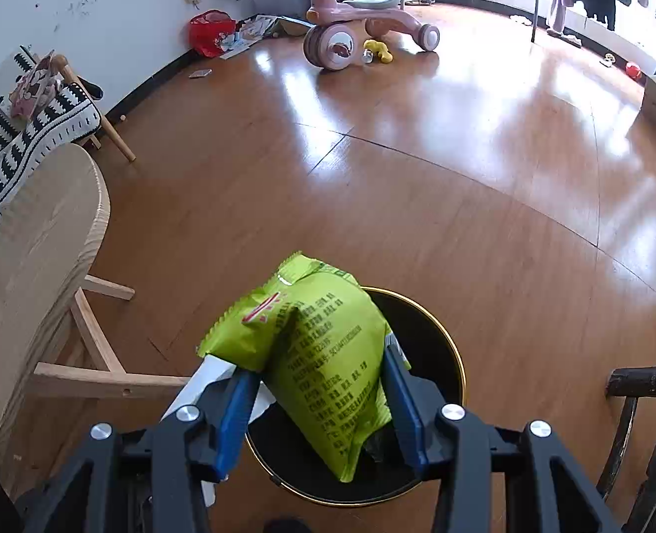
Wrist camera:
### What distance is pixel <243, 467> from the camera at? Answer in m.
0.487 m

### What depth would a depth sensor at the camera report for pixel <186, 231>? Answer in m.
0.809 m

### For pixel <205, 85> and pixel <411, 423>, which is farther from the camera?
pixel <205, 85>

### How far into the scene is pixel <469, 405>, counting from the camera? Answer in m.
0.479 m

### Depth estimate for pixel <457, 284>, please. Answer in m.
0.600 m

